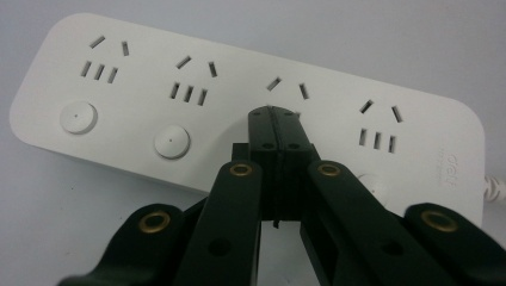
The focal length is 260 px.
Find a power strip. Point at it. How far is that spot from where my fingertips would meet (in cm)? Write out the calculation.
Where the fingertips would meet: at (276, 147), depth ≈ 11.2 cm
Power strip: at (137, 97), depth ≈ 11.4 cm
Ahead = object depth - fingertip depth = 11.4 - 11.2 = 0.2 cm
Right of the fingertips ≈ -6.1 cm
Down from the fingertips ≈ -2.2 cm
Distance = √(ahead² + right² + down²) = √(0.2² + (-6.1)² + (-2.2)²) = 6.5 cm
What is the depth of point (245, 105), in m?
0.114
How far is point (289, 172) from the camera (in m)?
0.082
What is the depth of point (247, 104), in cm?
11.4
